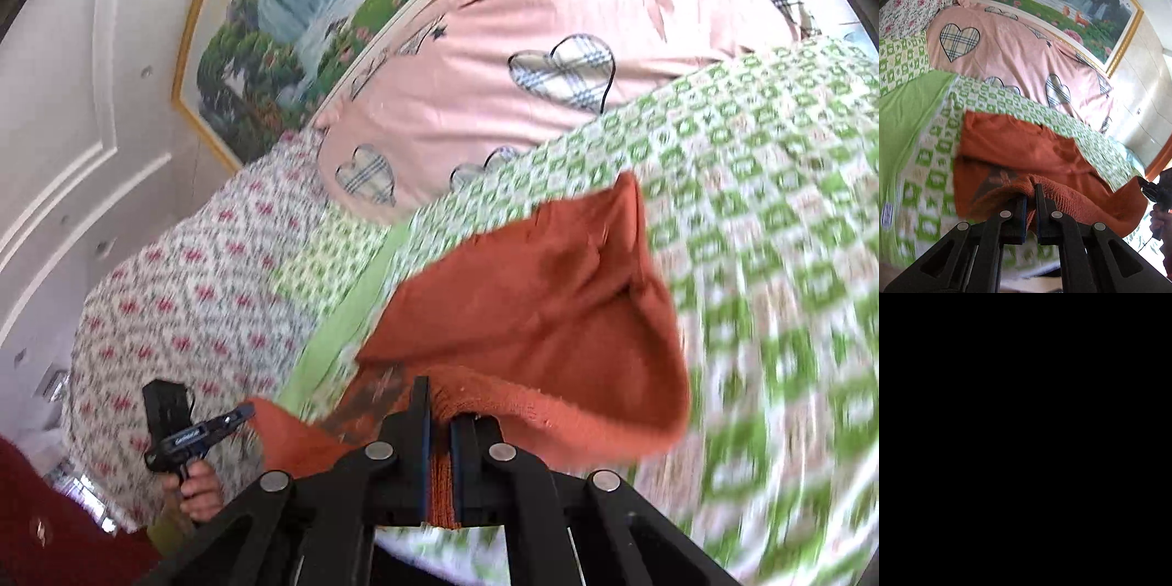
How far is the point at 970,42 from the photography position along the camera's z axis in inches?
18.53

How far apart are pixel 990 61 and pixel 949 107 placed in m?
0.32

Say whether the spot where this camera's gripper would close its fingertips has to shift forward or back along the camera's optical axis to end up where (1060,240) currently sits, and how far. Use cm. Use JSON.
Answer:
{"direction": "back", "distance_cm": 6.7}

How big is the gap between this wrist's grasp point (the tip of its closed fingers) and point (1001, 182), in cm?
16.6

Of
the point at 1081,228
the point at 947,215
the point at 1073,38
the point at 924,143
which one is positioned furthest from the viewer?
the point at 1073,38

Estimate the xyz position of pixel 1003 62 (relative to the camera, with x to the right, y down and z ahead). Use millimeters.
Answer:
(-106, -395, 569)

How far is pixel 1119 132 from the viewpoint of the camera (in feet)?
4.56

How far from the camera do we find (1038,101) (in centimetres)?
75.9

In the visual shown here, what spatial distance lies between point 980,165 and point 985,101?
1.085 feet

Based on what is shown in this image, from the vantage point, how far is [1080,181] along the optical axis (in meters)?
0.42

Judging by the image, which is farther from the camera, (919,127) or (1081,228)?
(919,127)

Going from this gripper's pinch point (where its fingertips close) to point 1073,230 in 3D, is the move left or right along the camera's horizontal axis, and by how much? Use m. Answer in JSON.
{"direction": "right", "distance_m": 0.021}

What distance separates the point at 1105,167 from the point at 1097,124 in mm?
501

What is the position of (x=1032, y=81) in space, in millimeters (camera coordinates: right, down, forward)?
(36, -342, 675)

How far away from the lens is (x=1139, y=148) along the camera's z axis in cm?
164.4

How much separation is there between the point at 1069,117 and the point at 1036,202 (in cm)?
81.7

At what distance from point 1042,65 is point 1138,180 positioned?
0.65 metres

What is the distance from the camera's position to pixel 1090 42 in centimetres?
74.3

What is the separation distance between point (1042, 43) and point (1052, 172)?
0.63 m

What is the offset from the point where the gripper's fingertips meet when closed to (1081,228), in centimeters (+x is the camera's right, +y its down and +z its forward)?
(3.0, 1.1, -5.8)

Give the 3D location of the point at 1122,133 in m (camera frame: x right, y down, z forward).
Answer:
(1.195, -0.172, 1.414)

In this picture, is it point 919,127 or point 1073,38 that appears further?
point 1073,38

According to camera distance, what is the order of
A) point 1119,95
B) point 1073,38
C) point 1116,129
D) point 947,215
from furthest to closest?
point 1116,129 > point 1119,95 > point 1073,38 > point 947,215

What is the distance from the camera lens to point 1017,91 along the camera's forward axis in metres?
0.69

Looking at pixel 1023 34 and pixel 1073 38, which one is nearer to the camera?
pixel 1023 34

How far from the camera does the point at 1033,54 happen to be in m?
0.58

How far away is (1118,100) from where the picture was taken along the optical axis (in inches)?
37.25
